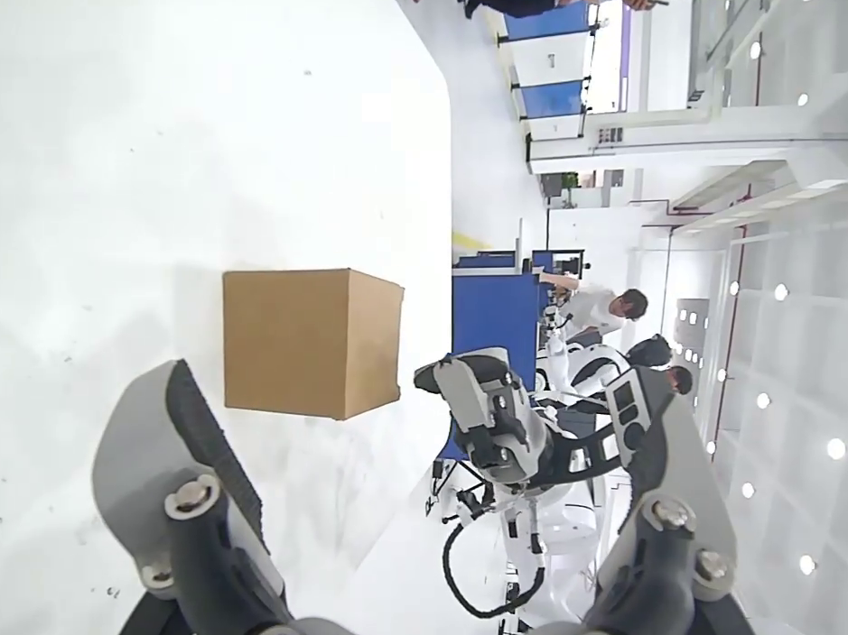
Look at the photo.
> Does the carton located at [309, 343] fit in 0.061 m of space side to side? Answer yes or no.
no
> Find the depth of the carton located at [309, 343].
23.7 cm
